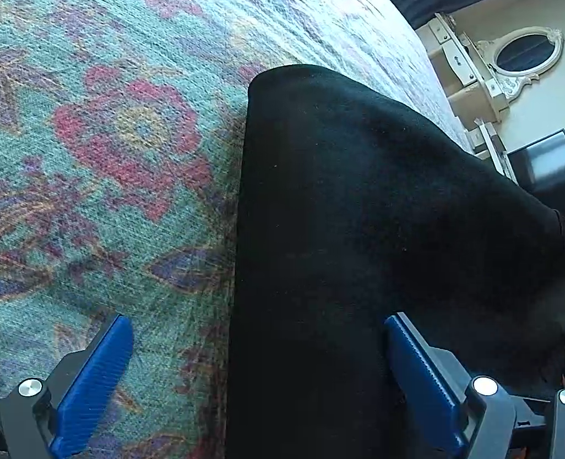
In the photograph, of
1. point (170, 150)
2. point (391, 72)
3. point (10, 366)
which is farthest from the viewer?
point (391, 72)

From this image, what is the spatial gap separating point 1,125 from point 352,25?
1.932 feet

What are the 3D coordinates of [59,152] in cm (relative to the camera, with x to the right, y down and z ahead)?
(-9.1, -3.2, 11.6)

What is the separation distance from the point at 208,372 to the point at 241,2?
1.022 ft

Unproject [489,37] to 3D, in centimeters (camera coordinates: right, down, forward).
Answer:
(204.7, -182.0, 244.0)

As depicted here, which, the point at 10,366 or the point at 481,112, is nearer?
the point at 10,366

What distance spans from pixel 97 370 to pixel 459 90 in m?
2.716

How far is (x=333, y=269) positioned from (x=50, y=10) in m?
0.197

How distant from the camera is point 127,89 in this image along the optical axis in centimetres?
15.0

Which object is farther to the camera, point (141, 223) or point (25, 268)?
point (141, 223)

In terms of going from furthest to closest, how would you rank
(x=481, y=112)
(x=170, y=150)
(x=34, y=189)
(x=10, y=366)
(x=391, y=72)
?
1. (x=481, y=112)
2. (x=391, y=72)
3. (x=170, y=150)
4. (x=34, y=189)
5. (x=10, y=366)

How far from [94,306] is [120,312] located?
1.1 centimetres

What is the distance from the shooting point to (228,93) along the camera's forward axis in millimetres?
207

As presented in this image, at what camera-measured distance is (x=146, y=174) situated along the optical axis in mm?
144

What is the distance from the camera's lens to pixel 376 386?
10.7 cm

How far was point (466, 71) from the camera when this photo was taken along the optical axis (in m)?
2.122

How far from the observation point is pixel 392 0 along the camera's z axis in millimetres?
2534

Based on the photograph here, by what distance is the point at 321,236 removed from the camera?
0.414 feet

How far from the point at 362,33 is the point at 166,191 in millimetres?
573

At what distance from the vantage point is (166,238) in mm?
142

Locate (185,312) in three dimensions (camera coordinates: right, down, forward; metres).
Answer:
(-0.041, 0.036, 0.137)

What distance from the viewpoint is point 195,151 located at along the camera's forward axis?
0.560ft
